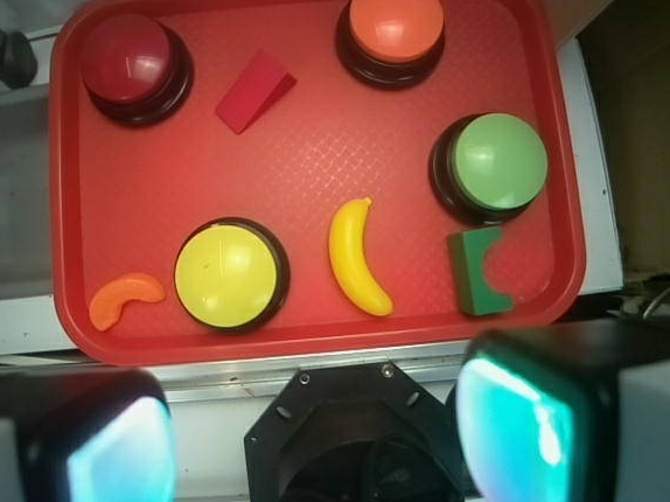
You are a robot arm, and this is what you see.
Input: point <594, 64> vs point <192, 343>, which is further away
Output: Point <594, 64>.
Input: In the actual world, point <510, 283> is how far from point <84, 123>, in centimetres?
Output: 37.5 cm.
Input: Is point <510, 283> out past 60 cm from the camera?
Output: Nope.
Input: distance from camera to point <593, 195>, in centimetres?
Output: 33.3 cm.
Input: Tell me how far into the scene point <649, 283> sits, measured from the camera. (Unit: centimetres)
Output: 32.4 cm.
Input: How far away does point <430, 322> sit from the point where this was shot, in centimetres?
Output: 29.8 cm.
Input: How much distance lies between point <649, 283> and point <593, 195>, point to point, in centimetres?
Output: 9.1 cm.
